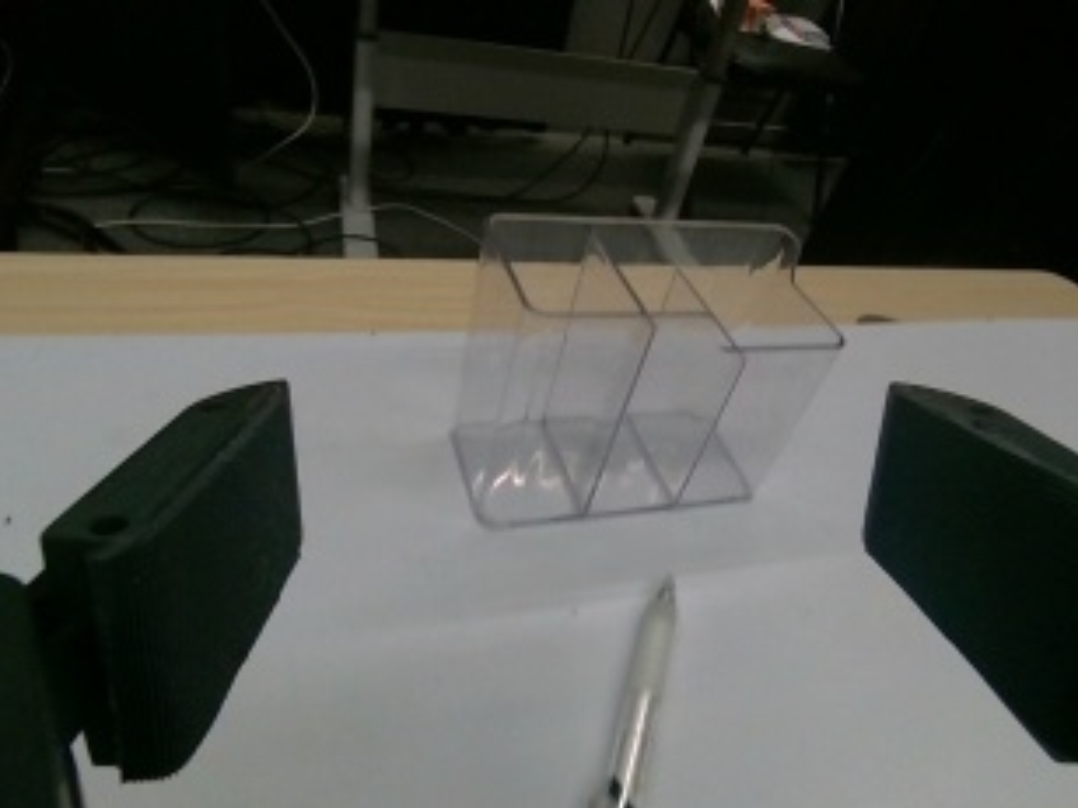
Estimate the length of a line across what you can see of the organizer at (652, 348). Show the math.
True span ≈ 11.3 cm
Opposite edges: (643, 507), (653, 220)
Span in the image = √((653 - 643)² + (507 - 220)²) = 287 px
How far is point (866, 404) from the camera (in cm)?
39.9
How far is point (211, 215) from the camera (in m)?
1.645
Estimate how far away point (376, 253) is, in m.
1.613
